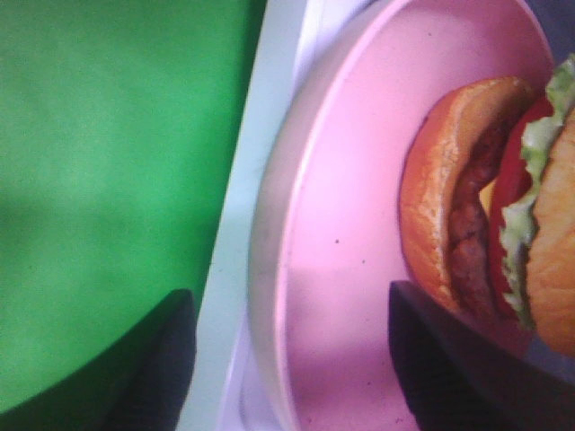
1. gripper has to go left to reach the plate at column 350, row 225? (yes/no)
no
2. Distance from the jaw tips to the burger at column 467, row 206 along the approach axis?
6.7 cm from the fingertips.
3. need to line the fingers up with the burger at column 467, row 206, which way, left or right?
The burger at column 467, row 206? right.
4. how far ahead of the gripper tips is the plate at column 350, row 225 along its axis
Roughly 6.9 cm.
